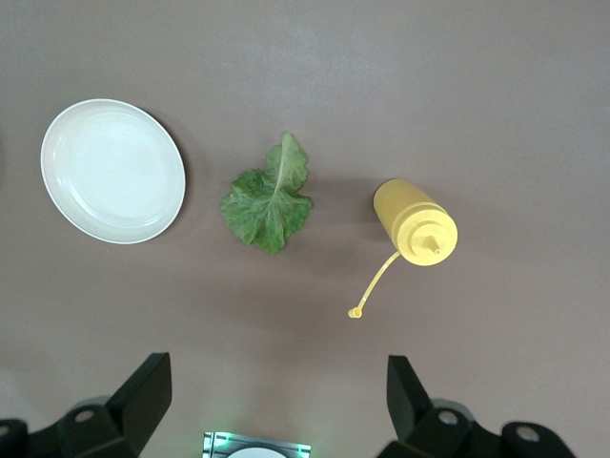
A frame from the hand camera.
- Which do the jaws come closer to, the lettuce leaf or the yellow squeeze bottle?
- The yellow squeeze bottle
